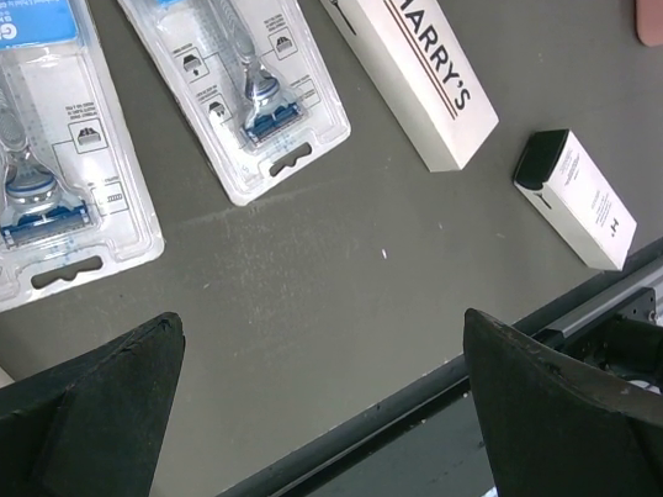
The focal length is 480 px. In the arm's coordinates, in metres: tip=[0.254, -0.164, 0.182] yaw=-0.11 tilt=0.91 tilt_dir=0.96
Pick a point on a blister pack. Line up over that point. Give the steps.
Blister pack: pixel (36, 207)
Where the gripper would land: (178, 269)
Offset right in the image ≈ -0.074 m
Offset up in the image ≈ 0.037 m
Image right, in the arm's axes = (cos(yaw), sin(yaw)) = (cos(-0.11), sin(-0.11)) = (0.994, -0.110)
Image up, in the arm's axes = (-sin(yaw), cos(yaw)) = (0.110, 0.994)
Move = offset right * image right + offset up * image up = -0.074 * (0.994, -0.110) + 0.037 * (0.110, 0.994) = (-0.069, 0.045) m
New position = tip + move = (0.254, -0.164) + (-0.069, 0.045) = (0.185, -0.119) m
Length of the move = sqrt((-0.069)^2 + 0.045^2) = 0.082 m
Lined up already (within 0.02 m)? 0.082 >= 0.02, so no
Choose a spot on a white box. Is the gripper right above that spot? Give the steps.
White box: pixel (383, 8)
Where the gripper would land: (178, 269)
Offset right in the image ≈ 0.125 m
Offset up in the image ≈ 0.163 m
Image right, in the arm's axes = (cos(yaw), sin(yaw)) = (cos(-0.11), sin(-0.11)) = (0.994, -0.110)
Image up, in the arm's axes = (-sin(yaw), cos(yaw)) = (0.110, 0.994)
Move = offset right * image right + offset up * image up = 0.125 * (0.994, -0.110) + 0.163 * (0.110, 0.994) = (0.142, 0.148) m
New position = tip + move = (0.254, -0.164) + (0.142, 0.148) = (0.396, -0.016) m
Length of the move = sqrt(0.142^2 + 0.148^2) = 0.205 m
Lined up (within 0.02 m)? 0.205 >= 0.02, so no
